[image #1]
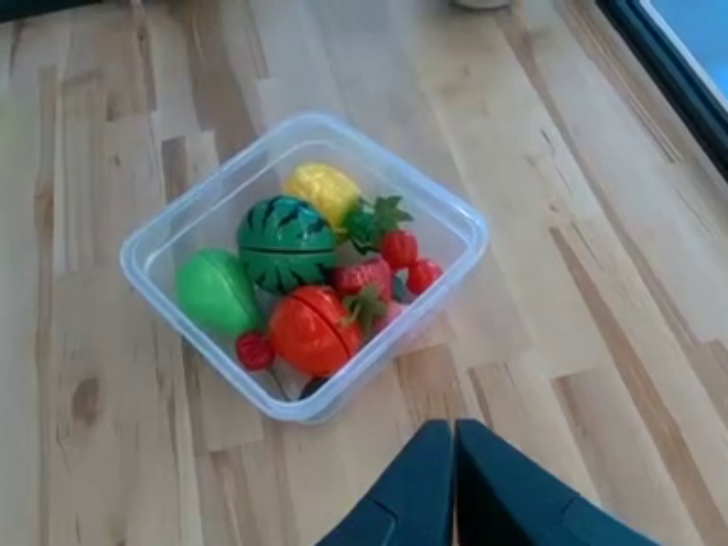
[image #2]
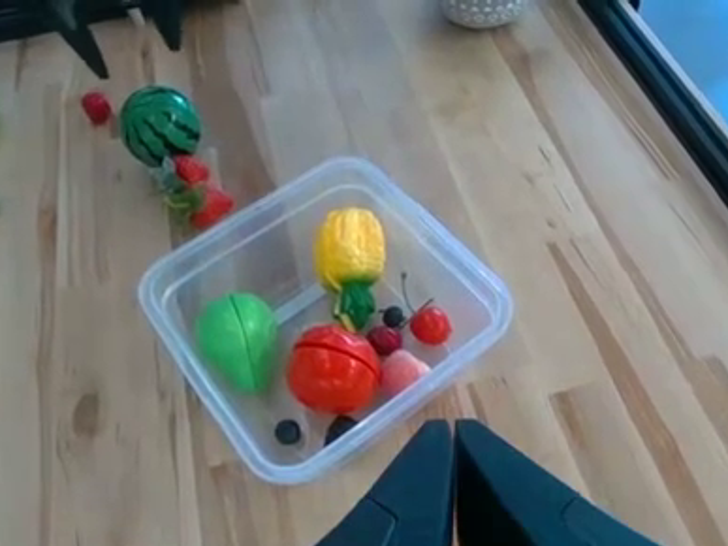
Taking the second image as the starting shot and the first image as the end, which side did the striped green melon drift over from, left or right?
left

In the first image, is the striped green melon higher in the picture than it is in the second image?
no

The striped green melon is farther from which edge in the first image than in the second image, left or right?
left

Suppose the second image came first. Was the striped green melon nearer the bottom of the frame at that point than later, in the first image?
no

